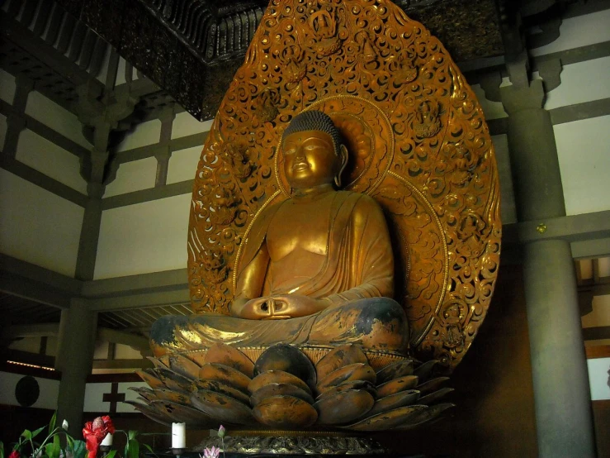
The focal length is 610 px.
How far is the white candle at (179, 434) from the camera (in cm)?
166.5
